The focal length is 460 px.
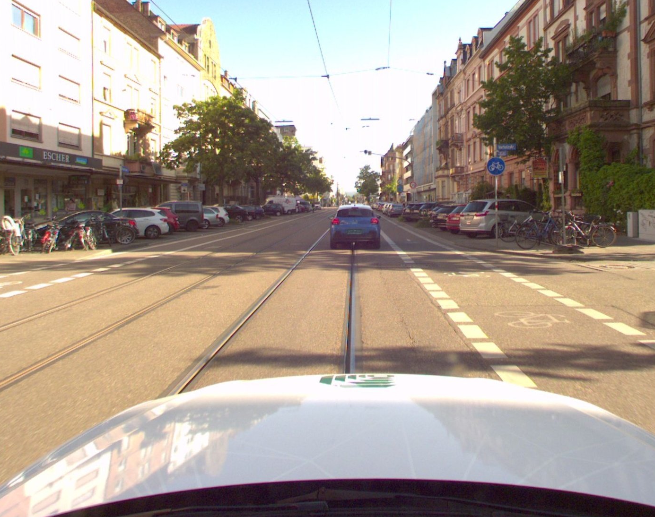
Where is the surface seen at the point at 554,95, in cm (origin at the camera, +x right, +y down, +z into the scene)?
(1219, -861, 2304)

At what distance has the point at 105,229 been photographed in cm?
1708

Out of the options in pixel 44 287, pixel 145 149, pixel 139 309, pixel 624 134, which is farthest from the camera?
pixel 145 149

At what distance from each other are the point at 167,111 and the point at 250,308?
40.3 metres

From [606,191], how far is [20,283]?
1977 centimetres

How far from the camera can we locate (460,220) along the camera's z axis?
19.4 meters

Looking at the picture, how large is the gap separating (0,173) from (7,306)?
1902 centimetres

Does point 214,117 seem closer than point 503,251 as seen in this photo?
No

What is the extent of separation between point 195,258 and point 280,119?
28.5 meters

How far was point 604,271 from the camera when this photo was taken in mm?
9399

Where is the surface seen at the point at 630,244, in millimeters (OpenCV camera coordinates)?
(9582, -445, 14056)

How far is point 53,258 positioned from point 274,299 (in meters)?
10.0

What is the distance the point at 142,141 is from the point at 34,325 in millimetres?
34489

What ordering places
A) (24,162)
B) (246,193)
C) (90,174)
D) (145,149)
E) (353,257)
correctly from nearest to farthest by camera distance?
(353,257) → (24,162) → (90,174) → (145,149) → (246,193)

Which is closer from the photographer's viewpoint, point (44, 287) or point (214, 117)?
point (44, 287)

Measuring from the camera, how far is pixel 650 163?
18.6m

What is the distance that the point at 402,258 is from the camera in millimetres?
12367

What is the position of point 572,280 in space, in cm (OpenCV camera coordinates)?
(462, 40, 853)

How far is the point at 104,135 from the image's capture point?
32.2 metres

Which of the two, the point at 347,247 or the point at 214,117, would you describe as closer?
the point at 347,247

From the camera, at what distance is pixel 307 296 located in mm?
7748

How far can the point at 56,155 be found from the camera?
23.7m

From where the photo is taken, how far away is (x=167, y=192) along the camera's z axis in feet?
142
